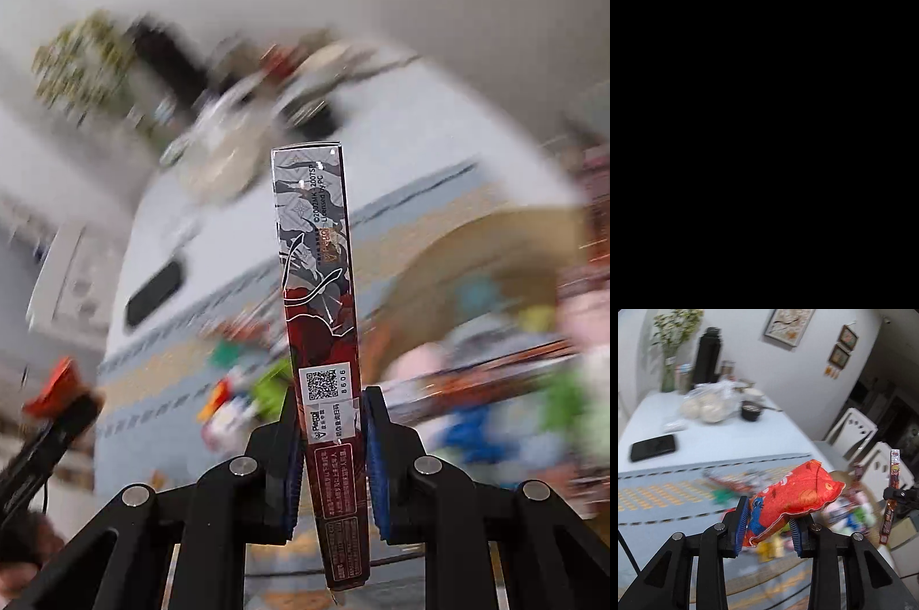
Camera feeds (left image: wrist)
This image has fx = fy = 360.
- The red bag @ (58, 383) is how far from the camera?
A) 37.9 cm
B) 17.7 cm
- B
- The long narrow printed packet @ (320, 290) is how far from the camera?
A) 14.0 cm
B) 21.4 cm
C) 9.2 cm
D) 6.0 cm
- C
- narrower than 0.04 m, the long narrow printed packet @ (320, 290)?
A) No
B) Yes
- B
